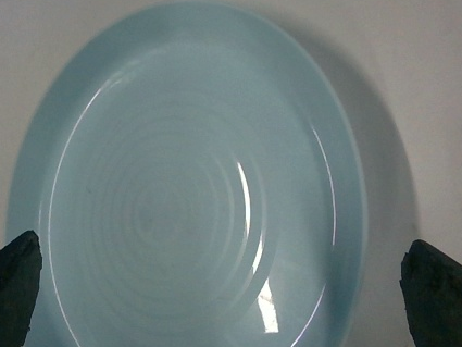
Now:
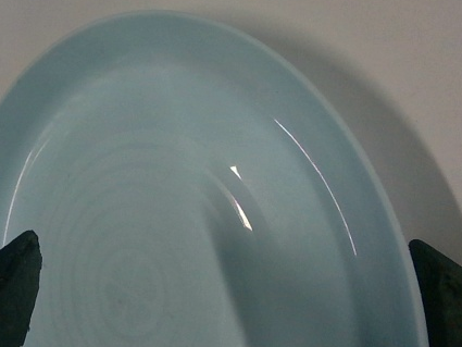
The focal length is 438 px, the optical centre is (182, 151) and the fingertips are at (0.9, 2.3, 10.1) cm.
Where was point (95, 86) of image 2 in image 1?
[149, 54]
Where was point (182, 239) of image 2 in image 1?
[205, 176]
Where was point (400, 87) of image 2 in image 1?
[378, 72]
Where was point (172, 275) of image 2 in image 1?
[194, 202]
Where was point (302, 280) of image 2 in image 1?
[292, 212]
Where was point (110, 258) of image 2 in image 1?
[146, 187]
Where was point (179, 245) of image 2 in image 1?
[203, 180]
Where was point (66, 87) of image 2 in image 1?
[126, 53]
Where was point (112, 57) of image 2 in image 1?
[167, 32]
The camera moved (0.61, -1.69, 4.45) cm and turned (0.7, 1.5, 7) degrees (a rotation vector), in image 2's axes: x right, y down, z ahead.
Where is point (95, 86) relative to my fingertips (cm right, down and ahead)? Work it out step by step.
Same point in image 1: (149, 54)
Lens distortion: small
Without the rotation = (149, 54) rotated by (-0.7, -1.5, -7) degrees = (126, 65)
Parallax in x = 126 - 95 = 31 px
Pixels from centre = 126 - 182 = -56 px
Depth = (focal length · move right - pixels from centre · move ahead) / parallax = (438 · 0.61 - (-56) · 4.45) / 31 = (267.18 - (-249.2)) / 31 = 516.38 / 31 = 16.7 cm
Right of the camera = (x - centre x) · depth / focal length = (95 - 182) · 16.7 / 438 = -3.3 cm
Down from the camera = (y - centre y) · depth / focal length = (86 - 151) · 16.7 / 438 = -2.5 cm
From the fingertips = (right, down, depth) - fingertips = (-3.3, -2.5, 16.7) - (0.9, 2.3, 10.1) = (-4.2, -4.8, 6.6) cm
Would the fingertips close on that exact spot? no
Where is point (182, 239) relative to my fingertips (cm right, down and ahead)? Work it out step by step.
Same point in image 1: (205, 176)
Lens distortion: small
Without the rotation = (205, 176) rotated by (-0.7, -1.5, -7) degrees = (197, 179)
Parallax in y = 179 - 239 = -60 px
Pixels from centre = 179 - 151 = 28 px
Depth = (focal length · move down - pixels from centre · move ahead) / parallax = (438 · (-1.69) - 28 · 4.45) / (-60) = (-740.22 - 124.6) / (-60) = -864.82 / (-60) = 14.4 cm
Right of the camera = (x - centre x) · depth / focal length = (182 - 182) · 14.4 / 438 = 0.0 cm
Down from the camera = (y - centre y) · depth / focal length = (239 - 151) · 14.4 / 438 = 2.9 cm
From the fingertips = (right, down, depth) - fingertips = (0.0, 2.9, 14.4) - (0.9, 2.3, 10.1) = (-0.9, 0.6, 4.3) cm
Would the fingertips close on that exact spot? no
